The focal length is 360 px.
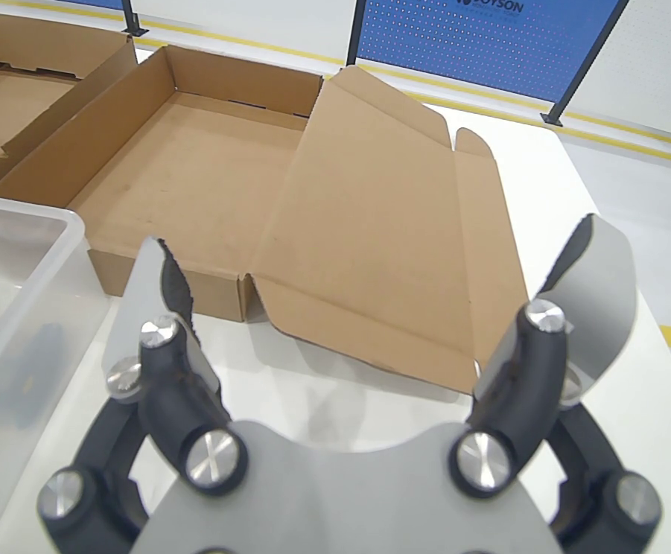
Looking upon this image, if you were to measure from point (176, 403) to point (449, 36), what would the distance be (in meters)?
2.538

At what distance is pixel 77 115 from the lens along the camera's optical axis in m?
0.327

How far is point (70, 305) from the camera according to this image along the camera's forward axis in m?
0.237

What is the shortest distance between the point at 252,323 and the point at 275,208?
0.321 feet

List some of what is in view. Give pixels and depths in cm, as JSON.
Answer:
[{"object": "table", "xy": [526, 156], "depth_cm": 50.6}]

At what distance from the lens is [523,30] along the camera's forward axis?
6.135 ft

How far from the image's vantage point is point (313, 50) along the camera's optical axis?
2.180 meters

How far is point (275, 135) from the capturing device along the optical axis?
445 millimetres

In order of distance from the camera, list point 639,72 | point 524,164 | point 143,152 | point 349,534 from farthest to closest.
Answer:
point 639,72 > point 524,164 > point 143,152 > point 349,534

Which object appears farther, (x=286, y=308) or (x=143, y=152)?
(x=143, y=152)

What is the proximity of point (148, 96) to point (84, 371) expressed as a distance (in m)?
0.332

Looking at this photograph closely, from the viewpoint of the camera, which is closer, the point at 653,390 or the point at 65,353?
the point at 65,353

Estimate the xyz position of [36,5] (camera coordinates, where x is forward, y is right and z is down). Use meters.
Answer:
(2.134, -2.086, -1.843)

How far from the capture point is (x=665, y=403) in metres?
0.315

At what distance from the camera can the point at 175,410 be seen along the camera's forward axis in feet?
0.245

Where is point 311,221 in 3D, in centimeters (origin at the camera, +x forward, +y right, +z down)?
(30.0, -2.0, -4.7)

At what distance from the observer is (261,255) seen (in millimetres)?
266

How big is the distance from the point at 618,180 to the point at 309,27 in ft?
6.951
